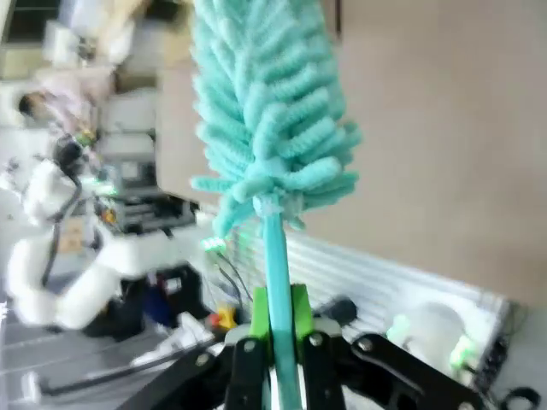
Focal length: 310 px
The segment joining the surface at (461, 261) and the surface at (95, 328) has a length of 2945 mm.
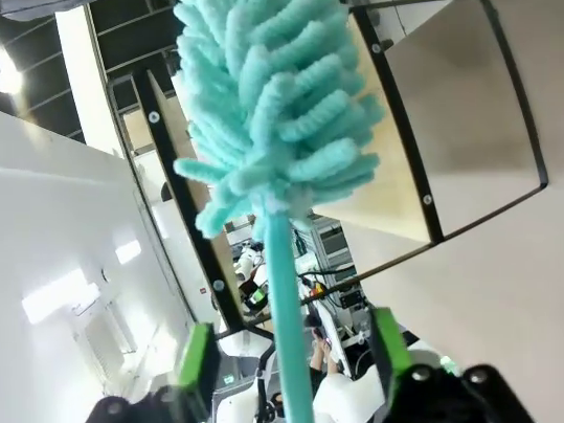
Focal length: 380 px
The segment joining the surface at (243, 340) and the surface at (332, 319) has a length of 1632 mm.
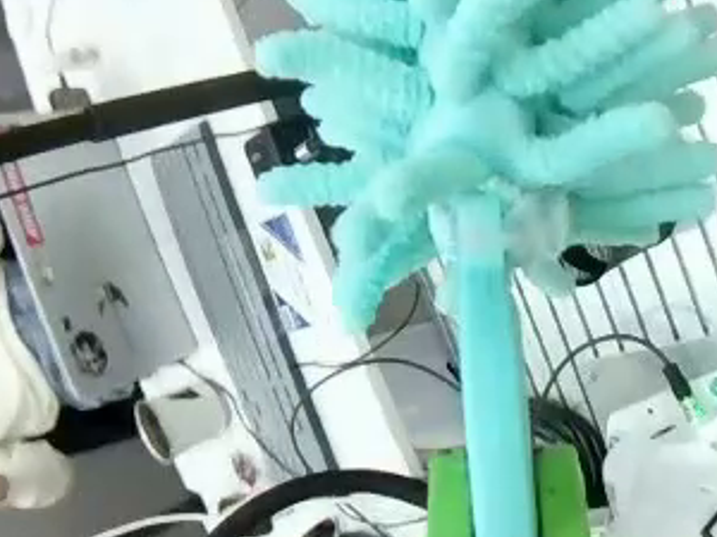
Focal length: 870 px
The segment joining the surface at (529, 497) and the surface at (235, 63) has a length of 775 mm.
